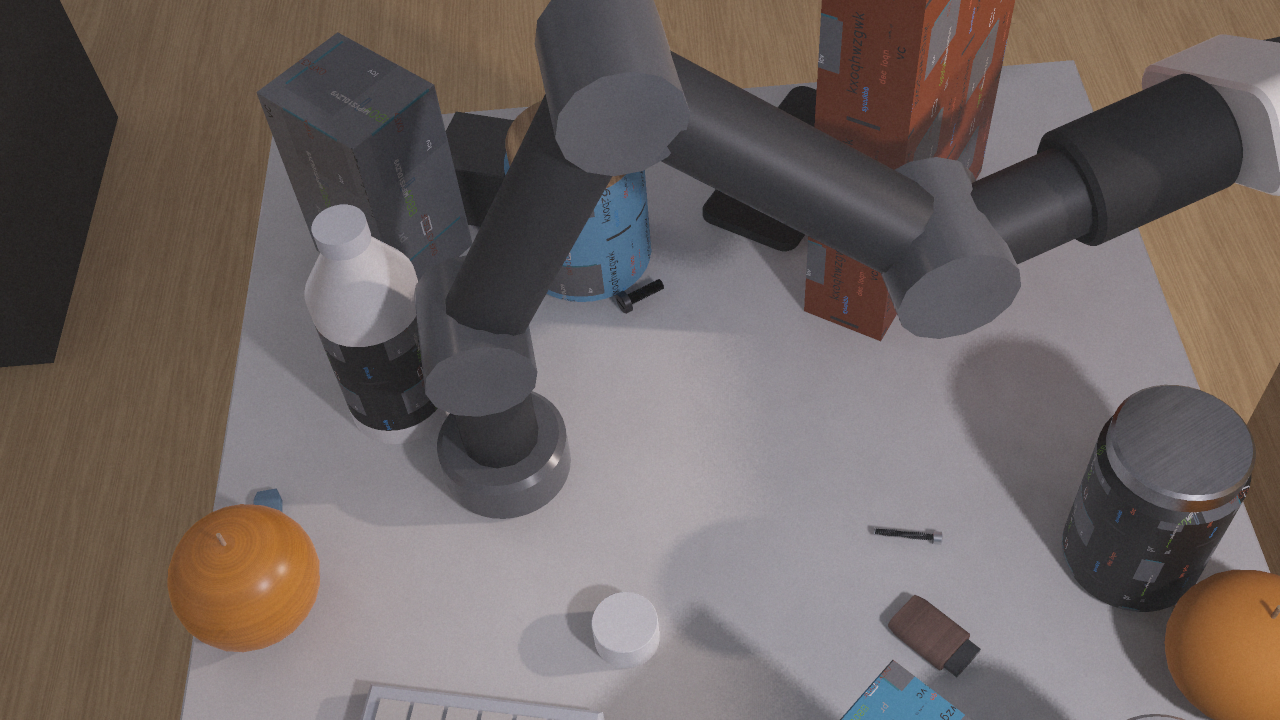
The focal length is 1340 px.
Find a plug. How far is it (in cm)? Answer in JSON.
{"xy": [933, 636], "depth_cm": 73.4}
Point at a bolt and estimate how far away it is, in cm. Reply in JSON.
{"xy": [637, 295], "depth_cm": 89.4}
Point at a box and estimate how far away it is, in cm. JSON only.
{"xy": [369, 148], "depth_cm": 80.7}
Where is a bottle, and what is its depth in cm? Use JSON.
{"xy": [370, 327], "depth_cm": 75.3}
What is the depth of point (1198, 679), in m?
0.670
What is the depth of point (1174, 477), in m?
0.657
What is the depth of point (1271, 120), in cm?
60.5
